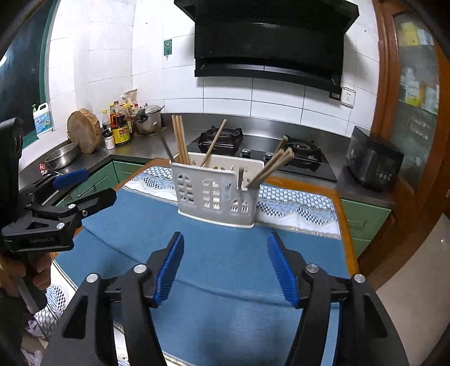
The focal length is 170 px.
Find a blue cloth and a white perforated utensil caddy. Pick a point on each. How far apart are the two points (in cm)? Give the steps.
Blue cloth: pixel (225, 312), depth: about 24.0 cm
White perforated utensil caddy: pixel (208, 194), depth: about 36.3 cm
Gap in the image plane: about 19.8 cm
Depth gap = 36.3 - 24.0 = 12.3 cm
Straight-line distance = sqrt(gap in the image plane^2 + depth gap^2) = sqrt(19.8^2 + 12.3^2) = 23.3 cm
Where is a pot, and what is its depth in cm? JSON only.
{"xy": [147, 116], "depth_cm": 100.1}
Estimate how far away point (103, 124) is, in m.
0.87
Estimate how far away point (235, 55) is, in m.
0.76
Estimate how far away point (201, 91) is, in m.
1.02
